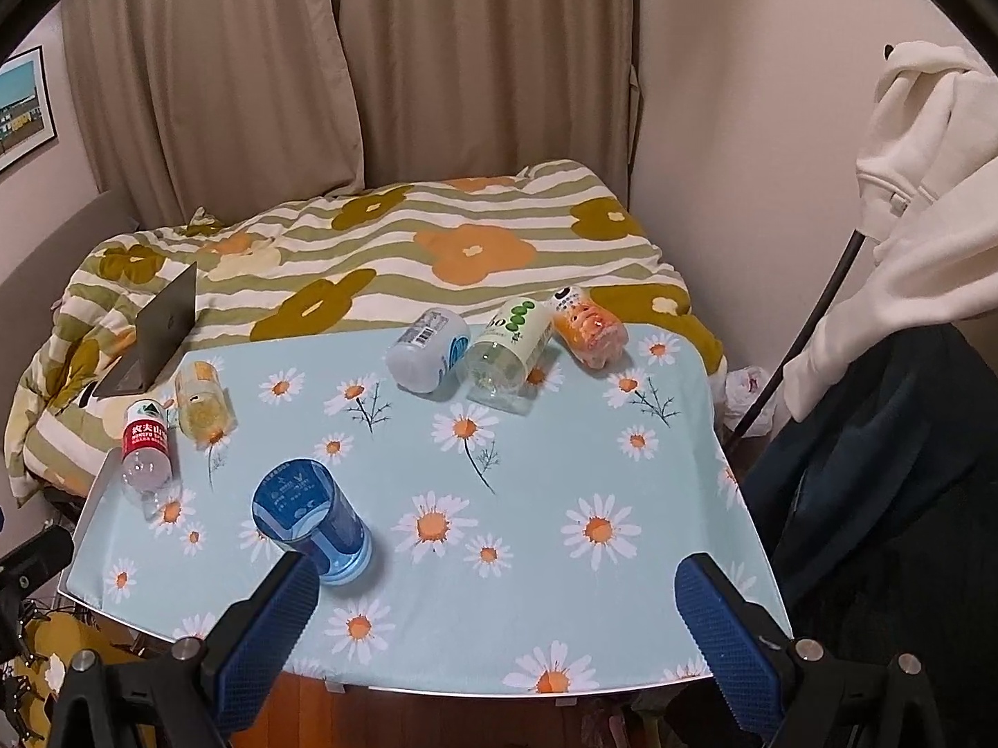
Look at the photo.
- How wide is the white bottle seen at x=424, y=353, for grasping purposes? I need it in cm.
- 5.9 centimetres
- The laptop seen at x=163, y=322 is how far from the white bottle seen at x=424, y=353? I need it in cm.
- 81.4 centimetres
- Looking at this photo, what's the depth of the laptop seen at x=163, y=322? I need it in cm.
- 75.0 centimetres
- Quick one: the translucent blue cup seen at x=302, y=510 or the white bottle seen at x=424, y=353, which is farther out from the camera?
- the white bottle
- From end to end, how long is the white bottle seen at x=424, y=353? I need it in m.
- 0.093 metres
